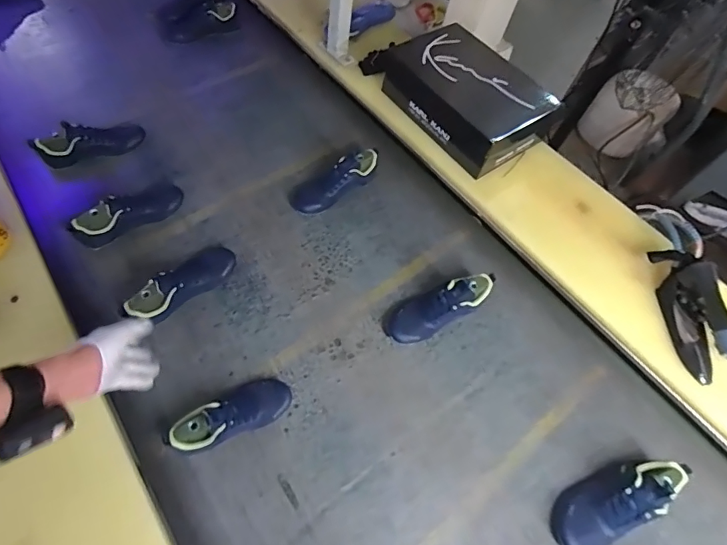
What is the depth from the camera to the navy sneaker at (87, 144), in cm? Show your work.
Opposite edges: (35, 152), (142, 127)
Actual span across the view ≈ 24.2 cm
Span in the image = √((142 − 35)² + (152 − 127)²) = 110 px
Focal length ≈ 450 px
Distance from the camera = focal length × actual span ÷ span in the image = 450 × 24.2 ÷ 110 = 99.0 cm
